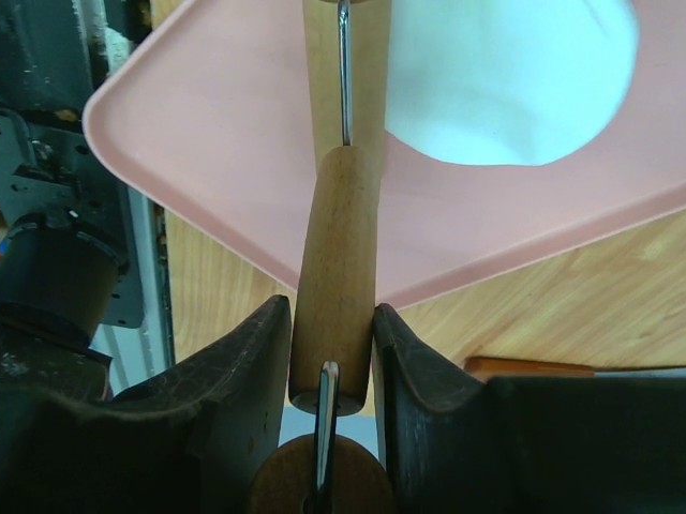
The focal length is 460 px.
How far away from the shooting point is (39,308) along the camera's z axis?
241 millimetres

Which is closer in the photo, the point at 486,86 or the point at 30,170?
the point at 486,86

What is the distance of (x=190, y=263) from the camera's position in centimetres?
31.4

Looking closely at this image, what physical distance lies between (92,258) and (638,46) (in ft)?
0.96

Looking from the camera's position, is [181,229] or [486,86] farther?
[181,229]

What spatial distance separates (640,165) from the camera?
0.23 m

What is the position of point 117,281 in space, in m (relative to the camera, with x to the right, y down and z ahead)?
(-0.142, 0.015, 0.290)

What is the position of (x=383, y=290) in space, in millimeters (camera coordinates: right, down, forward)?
(28, 24, 326)

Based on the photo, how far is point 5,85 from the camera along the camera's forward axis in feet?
0.68

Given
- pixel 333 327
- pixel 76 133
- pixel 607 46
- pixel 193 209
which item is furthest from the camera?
pixel 193 209

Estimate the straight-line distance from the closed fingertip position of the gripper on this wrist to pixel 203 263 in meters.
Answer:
0.19

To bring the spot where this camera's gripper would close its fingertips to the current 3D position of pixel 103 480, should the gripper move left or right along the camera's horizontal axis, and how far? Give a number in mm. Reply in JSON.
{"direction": "left", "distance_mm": 21}

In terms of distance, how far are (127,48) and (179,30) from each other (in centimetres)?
2.7

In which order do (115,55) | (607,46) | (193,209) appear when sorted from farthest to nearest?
(193,209), (115,55), (607,46)

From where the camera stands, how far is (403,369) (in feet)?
0.29

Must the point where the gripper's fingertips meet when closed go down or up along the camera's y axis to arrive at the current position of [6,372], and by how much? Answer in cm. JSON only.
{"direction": "down", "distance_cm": 3.3}

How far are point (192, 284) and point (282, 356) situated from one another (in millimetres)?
218

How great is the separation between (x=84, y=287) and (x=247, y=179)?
112 millimetres

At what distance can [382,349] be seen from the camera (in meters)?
0.11

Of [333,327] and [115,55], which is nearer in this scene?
[333,327]

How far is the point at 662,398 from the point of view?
3.3 centimetres

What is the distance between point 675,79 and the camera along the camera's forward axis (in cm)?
19.1

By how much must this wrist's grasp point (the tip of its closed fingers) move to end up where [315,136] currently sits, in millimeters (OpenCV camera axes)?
(-6, -62, 22)

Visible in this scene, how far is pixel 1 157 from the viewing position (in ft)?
0.78

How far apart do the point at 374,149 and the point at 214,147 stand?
9.8 cm

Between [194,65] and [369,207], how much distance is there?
107 mm

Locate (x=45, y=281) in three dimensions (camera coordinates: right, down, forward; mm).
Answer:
(-160, 13, 248)
